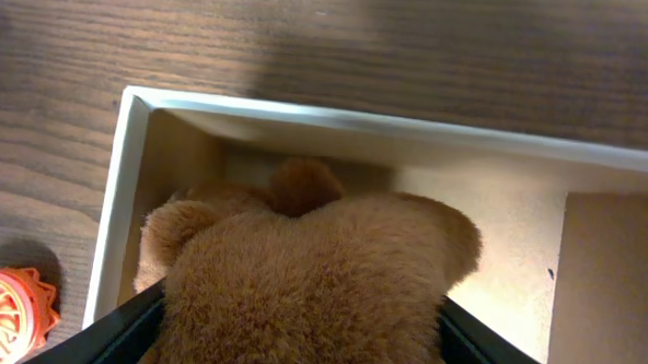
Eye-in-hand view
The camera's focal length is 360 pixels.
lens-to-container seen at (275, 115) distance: 101mm.
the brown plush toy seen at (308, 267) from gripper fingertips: 26mm.
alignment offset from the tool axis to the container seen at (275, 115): Left 5mm, then up 45mm.
